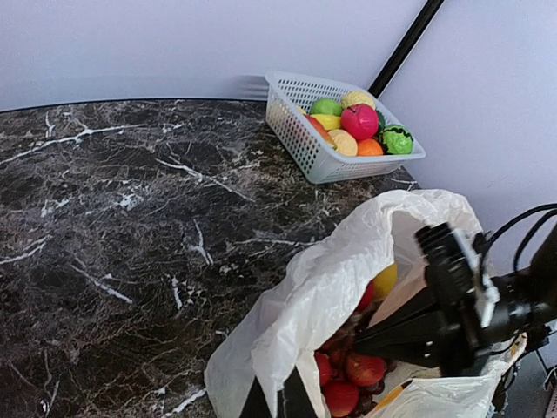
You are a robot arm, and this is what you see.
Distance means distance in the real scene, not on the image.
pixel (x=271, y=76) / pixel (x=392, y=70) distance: 48 centimetres.
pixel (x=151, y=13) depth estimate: 41 centimetres.
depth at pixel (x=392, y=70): 80 centimetres.
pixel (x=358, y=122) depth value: 55 centimetres.
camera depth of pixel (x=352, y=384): 24 centimetres.
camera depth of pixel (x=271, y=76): 54 centimetres.
